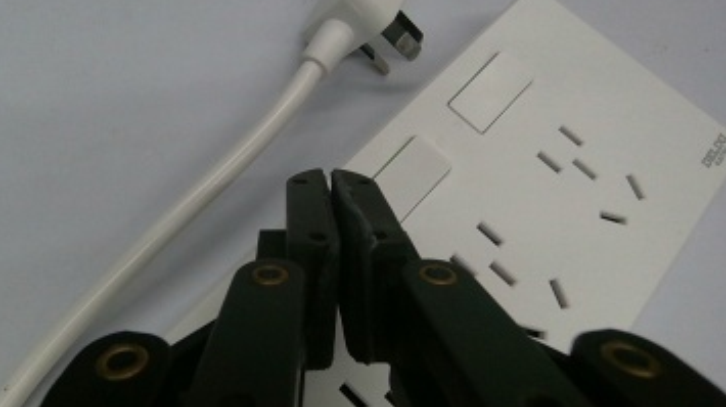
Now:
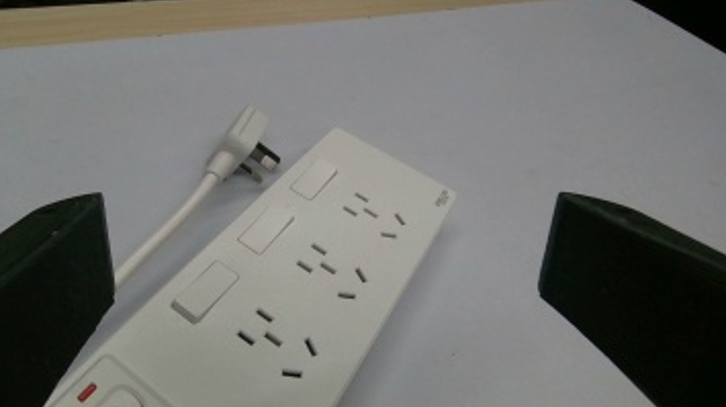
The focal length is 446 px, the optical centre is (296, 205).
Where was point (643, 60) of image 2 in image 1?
out of view
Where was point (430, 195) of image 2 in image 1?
[695, 142]
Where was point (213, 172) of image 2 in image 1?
[316, 60]
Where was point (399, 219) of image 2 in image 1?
[635, 187]
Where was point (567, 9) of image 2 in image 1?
out of view
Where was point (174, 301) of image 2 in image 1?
hidden
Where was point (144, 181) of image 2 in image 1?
[201, 55]
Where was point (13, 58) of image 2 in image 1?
out of view
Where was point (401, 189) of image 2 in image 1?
[644, 125]
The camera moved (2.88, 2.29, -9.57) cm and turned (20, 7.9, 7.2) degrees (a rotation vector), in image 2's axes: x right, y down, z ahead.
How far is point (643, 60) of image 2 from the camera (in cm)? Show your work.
In image 1: out of view, so can't triangulate
Depth by eye ≈ 46.5 cm
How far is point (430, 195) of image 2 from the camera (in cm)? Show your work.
In image 1: (695, 142)
Lens distortion: small
With the camera's turn undone = (695, 142) rotated by (-20, -7.9, -7.2) degrees = (594, 256)
Parallax in x = 594 - 430 = 164 px
Pixels from centre = 594 - 296 = 298 px
Depth = (focal length * move right - pixels from centre * move ahead) / parallax = (446 * 2.88 - 298 * (-9.57)) / 164 = (1284.48 - (-2851.86)) / 164 = 4136.34 / 164 = 25.2 cm
